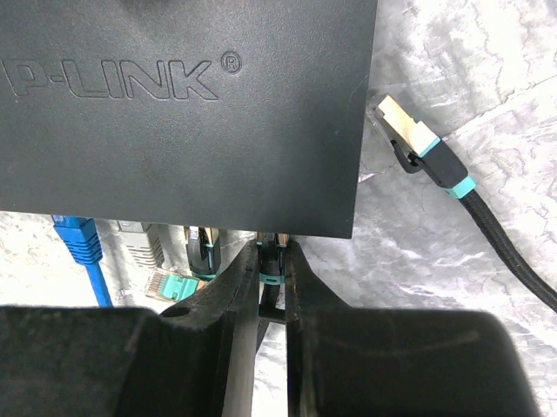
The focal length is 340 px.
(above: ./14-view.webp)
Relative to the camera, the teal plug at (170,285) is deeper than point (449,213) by 4.2 cm.
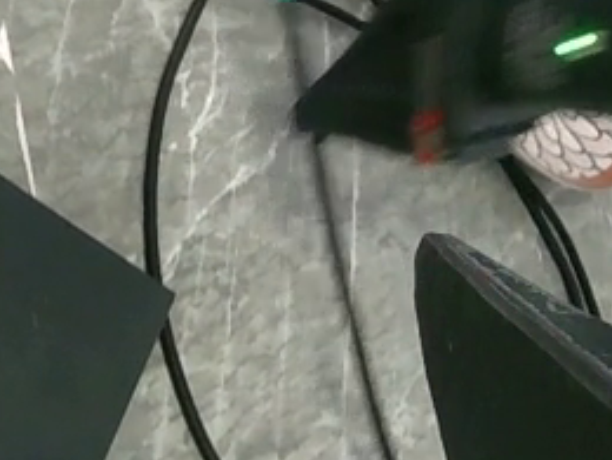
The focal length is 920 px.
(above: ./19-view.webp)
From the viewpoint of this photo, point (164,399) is 41.5 cm away.
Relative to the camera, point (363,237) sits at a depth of 51.8 cm.
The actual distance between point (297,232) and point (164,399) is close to 12.0 cm.
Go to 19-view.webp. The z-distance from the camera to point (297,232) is 48.8 cm.
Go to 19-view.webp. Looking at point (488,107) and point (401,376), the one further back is point (401,376).
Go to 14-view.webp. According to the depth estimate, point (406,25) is 9.9 cm from the camera.
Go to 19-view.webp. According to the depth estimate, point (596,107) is 33.1 cm from the camera.
